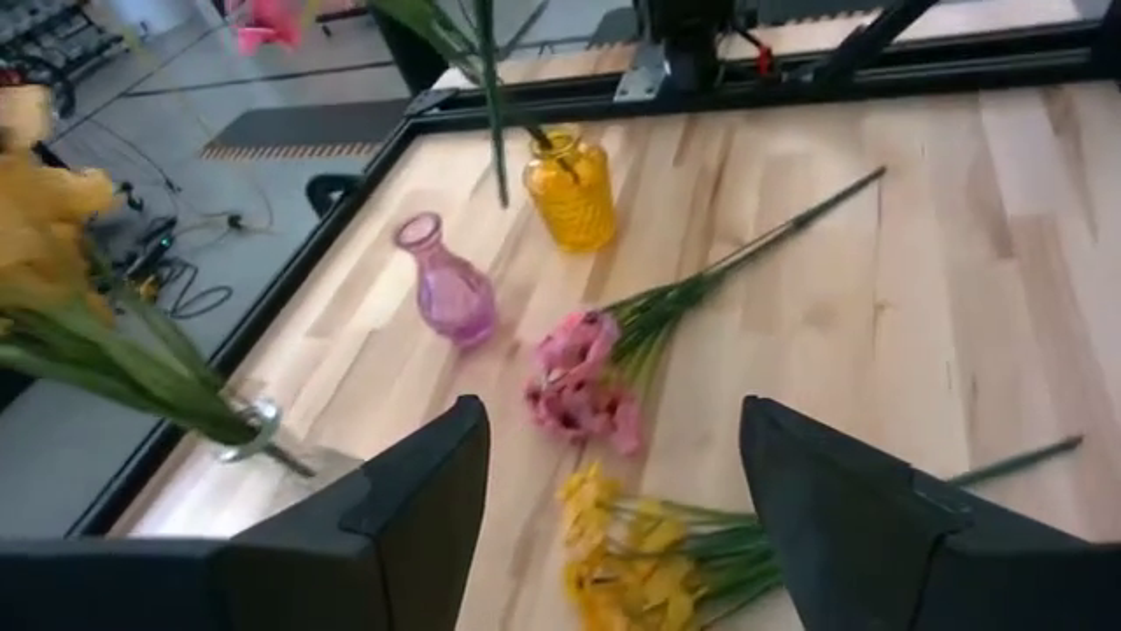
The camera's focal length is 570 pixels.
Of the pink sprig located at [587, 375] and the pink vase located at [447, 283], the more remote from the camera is the pink vase.
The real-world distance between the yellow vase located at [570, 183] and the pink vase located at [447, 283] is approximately 13.1 cm.
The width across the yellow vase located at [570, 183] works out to 6.8 cm.
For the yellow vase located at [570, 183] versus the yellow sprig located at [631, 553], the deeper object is the yellow vase.
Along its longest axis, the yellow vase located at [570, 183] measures 10.8 cm.
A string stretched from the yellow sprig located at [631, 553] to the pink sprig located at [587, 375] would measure 10.4 cm.
